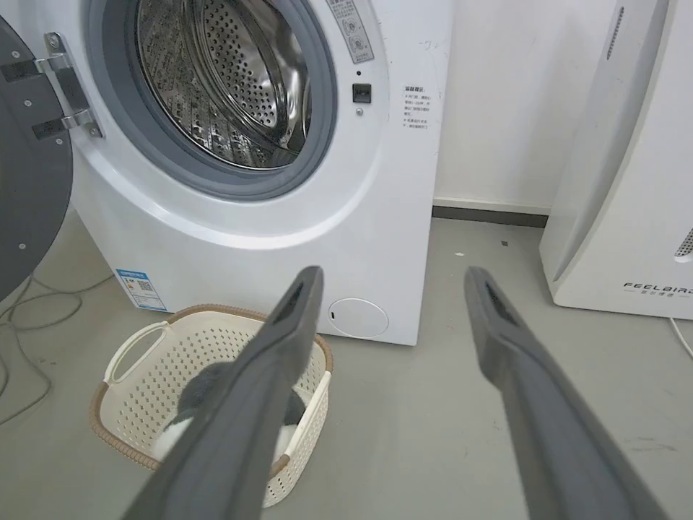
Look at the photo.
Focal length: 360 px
The point at x=105, y=283: how much farther than the point at x=40, y=380 in centimeters? No need to be exact. -> 21 cm
what depth is the point at x=346, y=102 at
(in centimeters) No need to be exact. -> 43 cm
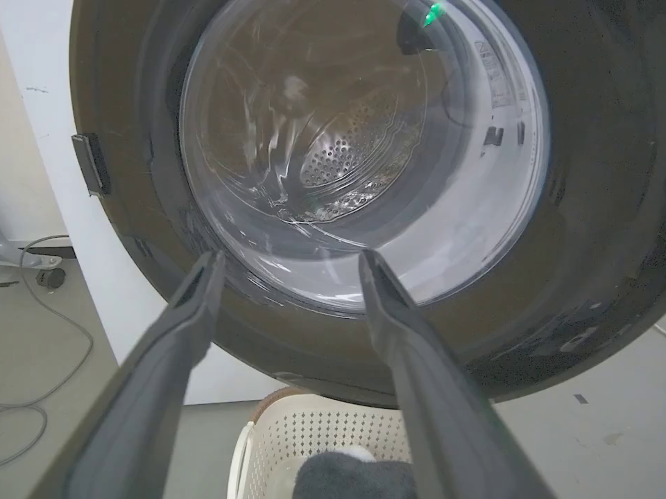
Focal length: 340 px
The point at x=658, y=414: how much farther than the point at x=291, y=473 in centimeters? No need to be exact. -> 15 cm
what depth is the point at x=383, y=432 at
(in centimeters) No need to be exact. -> 50 cm
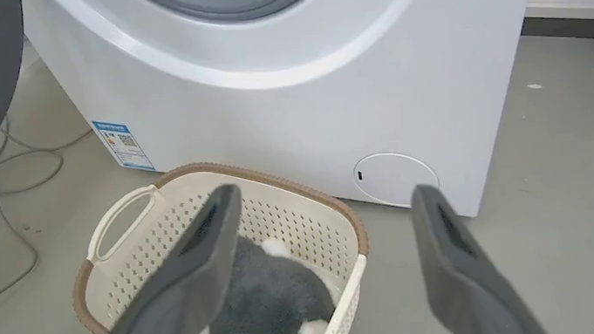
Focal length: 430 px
The point at x=11, y=309: how much farther than the point at x=384, y=64 in centimeters? No need to be exact. -> 22 cm
what depth is the point at x=339, y=110 at
(in centimeters) No need to be exact. -> 50 cm
